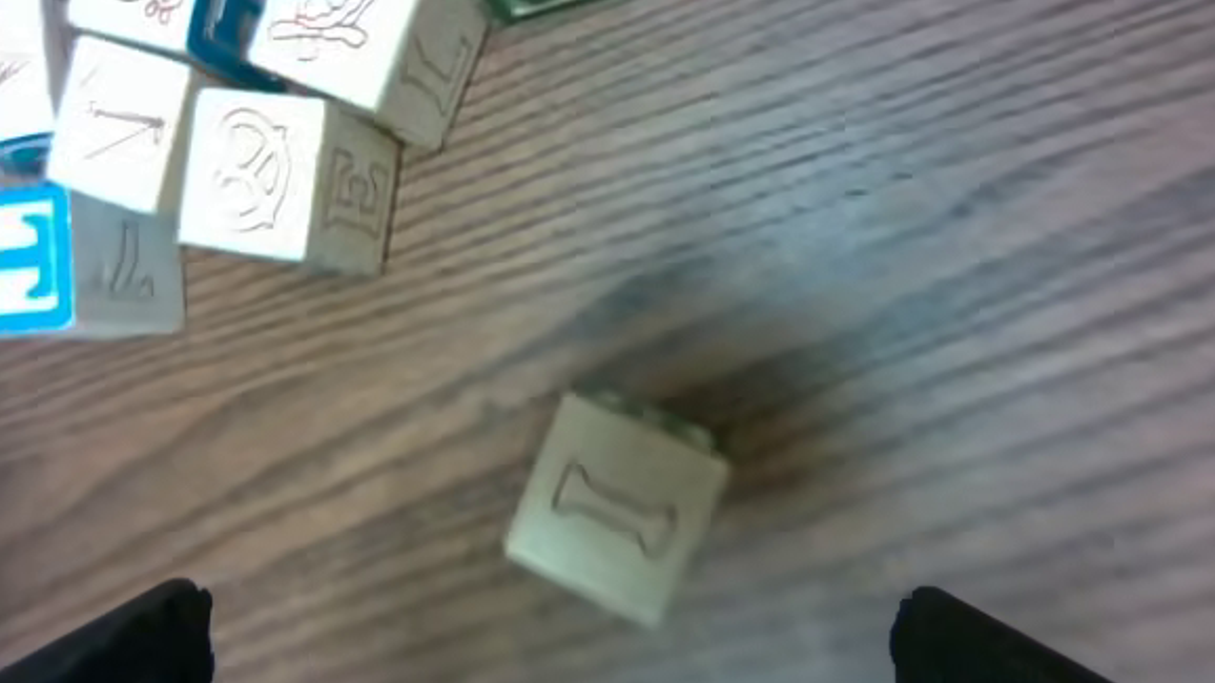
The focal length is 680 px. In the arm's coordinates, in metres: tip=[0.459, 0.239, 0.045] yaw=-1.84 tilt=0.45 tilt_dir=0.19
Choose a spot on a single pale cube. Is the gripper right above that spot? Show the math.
Single pale cube: pixel (619, 509)
Where the gripper would land: (594, 575)
Gap right in the picture ≈ 0.004 m
Gap up in the picture ≈ 0.012 m
Picture right, in the arm's axes = (cos(yaw), sin(yaw)) = (cos(-1.84), sin(-1.84)) = (-0.266, -0.964)
Picture up, in the arm's axes = (-sin(yaw), cos(yaw)) = (0.964, -0.266)
Move = gap right × picture right + gap up × picture up = 0.004 × (-0.266, -0.964) + 0.012 × (0.964, -0.266) = (0.011, -0.007) m
Target = tip + move = (0.459, 0.239) + (0.011, -0.007) = (0.470, 0.232) m
Length of the move = √(0.011² + (-0.007)²) = 0.013 m
Lined up (within 0.02 m)? 0.013 < 0.02, so yes
